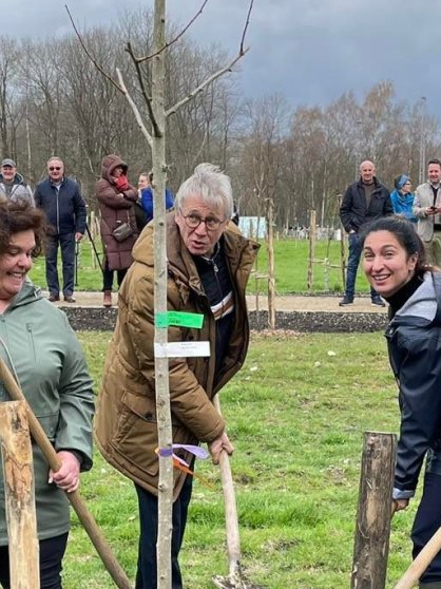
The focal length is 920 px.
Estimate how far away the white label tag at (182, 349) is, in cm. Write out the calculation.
Edges: (154, 350), (210, 349)
True size ≈ 16.9 cm
Size in pixels = √((210 - 154)² + (350 - 349)²) = 56 px
Depth = focal length · true size / size in pixels = 920 · 16.9 / 56 = 277.6 cm
